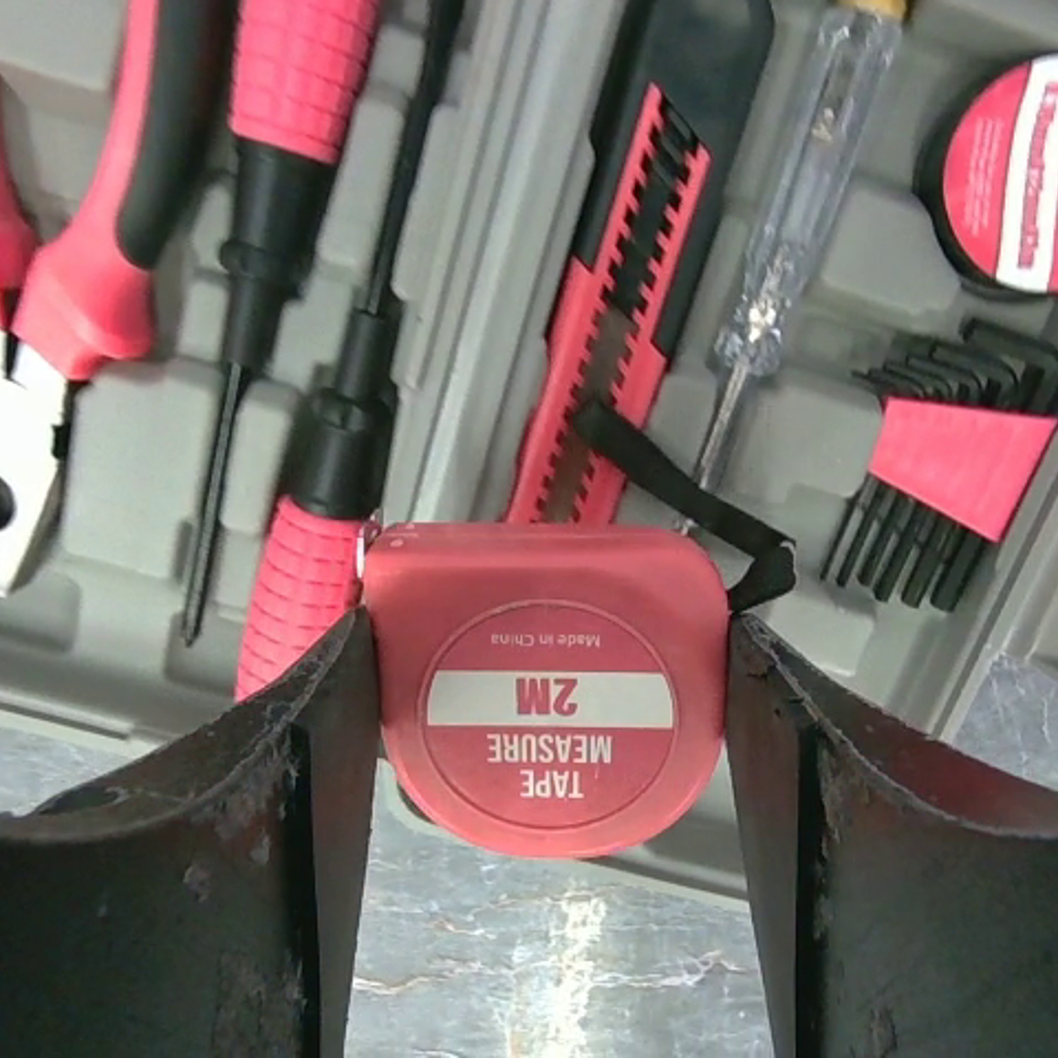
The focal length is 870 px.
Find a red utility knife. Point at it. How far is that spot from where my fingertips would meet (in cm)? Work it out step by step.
Where the fingertips would meet: at (556, 634), depth ≈ 14.9 cm
Red utility knife: at (688, 60), depth ≈ 15.4 cm
Forward = object depth − fingertip depth = 15.4 − 14.9 = 0.5 cm
Right of the fingertips ≈ 2.4 cm
Down from the fingertips ≈ -10.2 cm
Distance = √(forward² + right² + down²) = √(0.5² + 2.4² + (-10.2)²) = 10.5 cm
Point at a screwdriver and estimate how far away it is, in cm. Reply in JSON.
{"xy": [300, 49], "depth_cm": 14.9}
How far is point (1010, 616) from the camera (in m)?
0.18
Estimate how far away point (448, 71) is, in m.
0.16
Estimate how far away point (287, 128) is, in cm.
15.4
